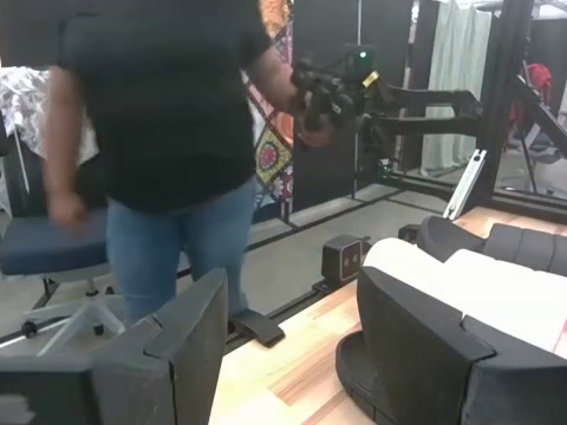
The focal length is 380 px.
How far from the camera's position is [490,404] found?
5.7 cm

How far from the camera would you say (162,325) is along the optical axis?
0.226 ft

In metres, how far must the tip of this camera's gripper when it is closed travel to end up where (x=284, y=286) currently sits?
2.130

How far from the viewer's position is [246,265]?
96.27 inches

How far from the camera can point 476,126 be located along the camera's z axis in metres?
0.793

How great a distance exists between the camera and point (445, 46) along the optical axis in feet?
11.719

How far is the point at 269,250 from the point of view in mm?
2650

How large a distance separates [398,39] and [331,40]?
0.877m

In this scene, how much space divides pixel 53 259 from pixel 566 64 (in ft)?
14.374

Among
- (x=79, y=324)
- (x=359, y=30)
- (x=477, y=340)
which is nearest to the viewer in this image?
(x=477, y=340)

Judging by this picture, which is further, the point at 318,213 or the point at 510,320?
the point at 318,213

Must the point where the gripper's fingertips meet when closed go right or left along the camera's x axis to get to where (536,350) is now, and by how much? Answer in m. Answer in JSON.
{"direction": "right", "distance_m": 0.038}

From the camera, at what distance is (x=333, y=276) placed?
46.8cm

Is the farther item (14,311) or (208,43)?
(14,311)

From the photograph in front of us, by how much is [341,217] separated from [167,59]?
8.820 ft

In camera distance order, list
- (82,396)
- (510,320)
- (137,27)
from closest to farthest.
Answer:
1. (82,396)
2. (510,320)
3. (137,27)

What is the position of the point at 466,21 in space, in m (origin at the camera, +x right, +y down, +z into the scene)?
(1.619, -1.700, 3.526)

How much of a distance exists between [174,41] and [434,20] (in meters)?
3.476

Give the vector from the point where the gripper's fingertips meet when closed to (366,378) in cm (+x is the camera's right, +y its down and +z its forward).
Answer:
(6.0, 10.9, 19.1)

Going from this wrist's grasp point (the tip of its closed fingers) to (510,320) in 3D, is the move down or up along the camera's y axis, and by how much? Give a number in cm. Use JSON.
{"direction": "down", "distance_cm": 4.1}

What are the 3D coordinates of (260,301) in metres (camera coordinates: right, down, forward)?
(-0.126, 0.474, 2.046)

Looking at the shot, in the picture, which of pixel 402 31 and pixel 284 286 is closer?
pixel 284 286

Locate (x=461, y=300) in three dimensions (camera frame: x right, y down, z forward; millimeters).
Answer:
(106, 53, 238)

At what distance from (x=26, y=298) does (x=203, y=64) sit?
1.837 m

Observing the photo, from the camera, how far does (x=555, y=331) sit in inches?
8.26

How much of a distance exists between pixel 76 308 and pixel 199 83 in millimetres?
1423

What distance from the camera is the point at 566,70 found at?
3.661m
